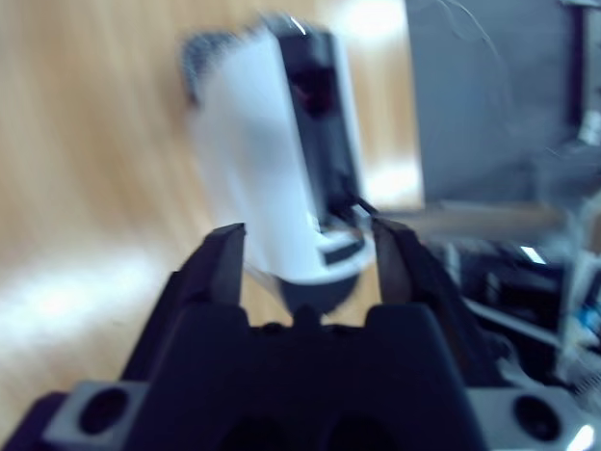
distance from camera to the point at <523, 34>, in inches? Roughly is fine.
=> around 79 inches
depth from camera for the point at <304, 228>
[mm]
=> around 233 millimetres
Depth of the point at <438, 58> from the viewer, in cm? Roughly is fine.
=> around 163 centimetres
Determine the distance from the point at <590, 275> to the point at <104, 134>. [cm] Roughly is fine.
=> around 194 centimetres
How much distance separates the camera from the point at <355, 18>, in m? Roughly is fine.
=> around 0.46 metres
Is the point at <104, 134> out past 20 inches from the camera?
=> no
